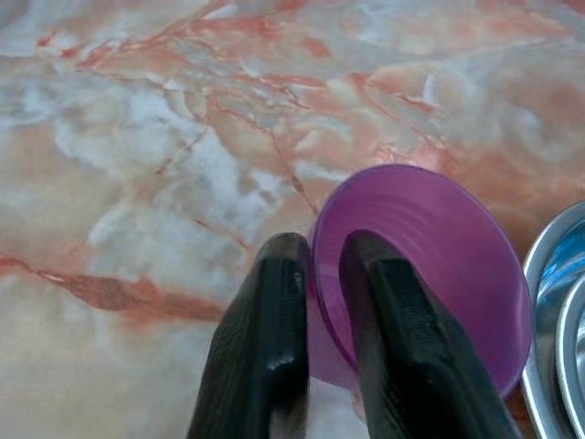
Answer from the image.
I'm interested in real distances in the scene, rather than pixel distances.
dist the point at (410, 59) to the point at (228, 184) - 188 mm
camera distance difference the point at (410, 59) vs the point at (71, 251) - 106 mm
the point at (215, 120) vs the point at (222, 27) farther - the point at (222, 27)
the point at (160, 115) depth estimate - 249 mm
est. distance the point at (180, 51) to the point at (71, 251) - 172 mm
